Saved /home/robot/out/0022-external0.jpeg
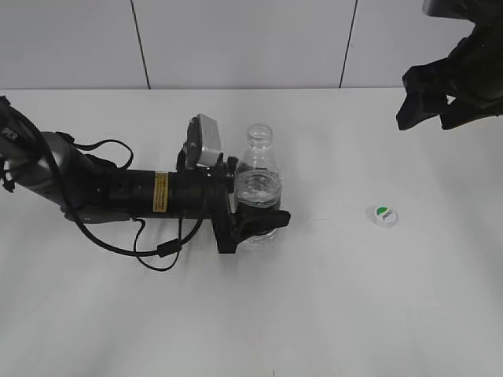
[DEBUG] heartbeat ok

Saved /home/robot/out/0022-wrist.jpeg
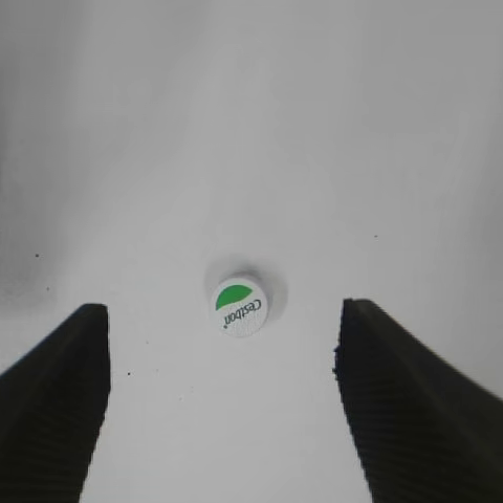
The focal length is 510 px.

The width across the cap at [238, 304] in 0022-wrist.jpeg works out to 0.03 m.
